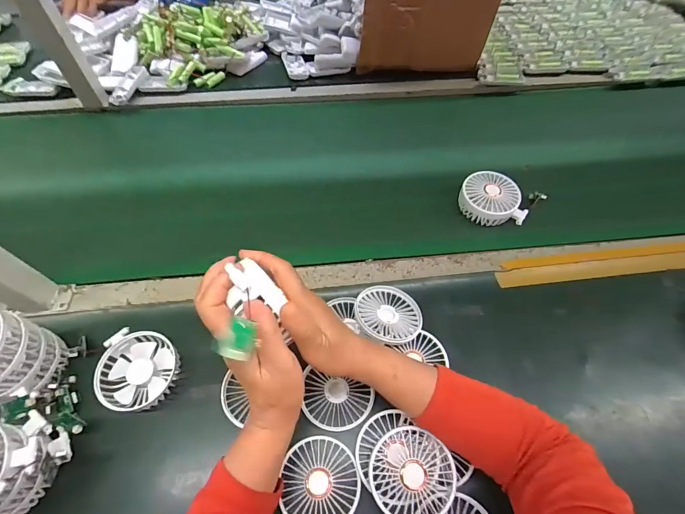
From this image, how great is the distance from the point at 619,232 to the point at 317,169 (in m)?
0.688

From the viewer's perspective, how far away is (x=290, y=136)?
0.744 meters

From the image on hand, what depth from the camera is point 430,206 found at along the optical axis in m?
0.604

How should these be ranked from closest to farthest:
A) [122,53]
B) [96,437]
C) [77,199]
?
[96,437], [77,199], [122,53]

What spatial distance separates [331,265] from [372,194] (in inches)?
8.88

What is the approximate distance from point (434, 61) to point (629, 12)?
2.138ft

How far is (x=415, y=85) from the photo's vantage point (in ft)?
2.548

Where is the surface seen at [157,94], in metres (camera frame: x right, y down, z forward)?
(-0.382, -0.335, 0.731)

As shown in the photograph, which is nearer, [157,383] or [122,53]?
[157,383]

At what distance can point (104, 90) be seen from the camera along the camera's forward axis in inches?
28.19

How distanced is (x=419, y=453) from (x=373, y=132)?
550mm

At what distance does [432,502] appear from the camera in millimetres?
355

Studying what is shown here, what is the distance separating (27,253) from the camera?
1.894 feet

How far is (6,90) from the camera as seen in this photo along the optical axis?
2.354 ft

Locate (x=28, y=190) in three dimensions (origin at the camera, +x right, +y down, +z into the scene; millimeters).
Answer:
(-504, -107, 569)

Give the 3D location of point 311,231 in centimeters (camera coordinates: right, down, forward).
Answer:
(-6.6, -5.3, 74.7)

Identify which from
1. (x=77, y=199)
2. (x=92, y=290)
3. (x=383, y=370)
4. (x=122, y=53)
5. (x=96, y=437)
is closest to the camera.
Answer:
(x=383, y=370)

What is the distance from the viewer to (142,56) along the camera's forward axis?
745mm

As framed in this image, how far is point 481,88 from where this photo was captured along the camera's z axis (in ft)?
2.566

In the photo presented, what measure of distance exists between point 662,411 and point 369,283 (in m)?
0.375

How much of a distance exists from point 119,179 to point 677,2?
1445 millimetres

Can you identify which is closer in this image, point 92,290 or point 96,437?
point 96,437

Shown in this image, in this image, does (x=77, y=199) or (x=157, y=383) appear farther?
(x=77, y=199)
